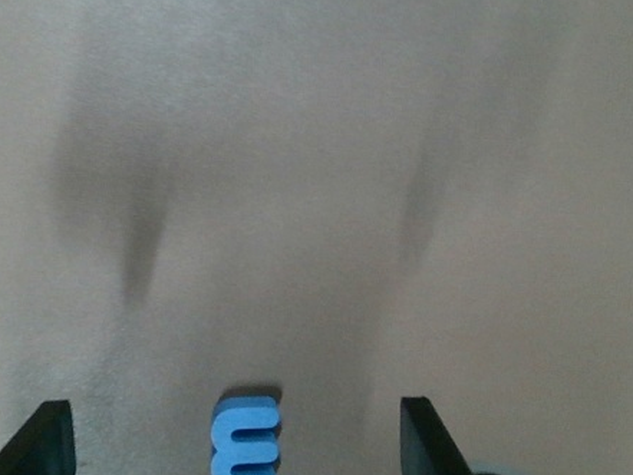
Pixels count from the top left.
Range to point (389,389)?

0.215 metres

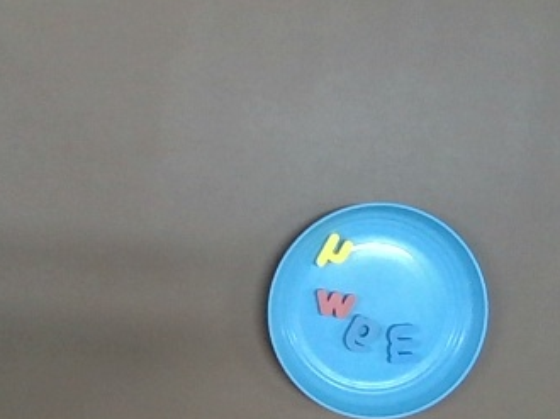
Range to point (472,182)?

0.622 metres

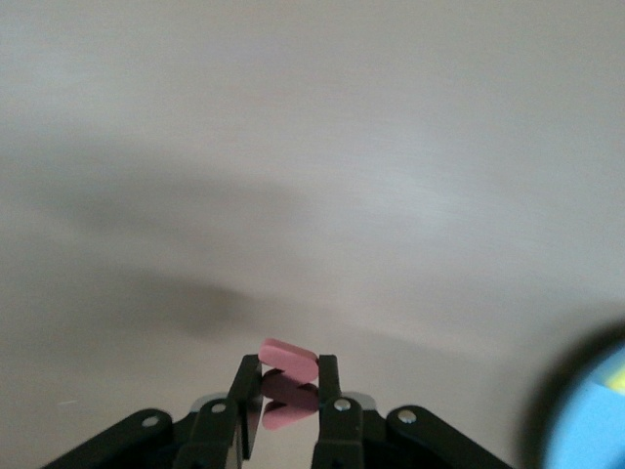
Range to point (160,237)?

0.231 metres

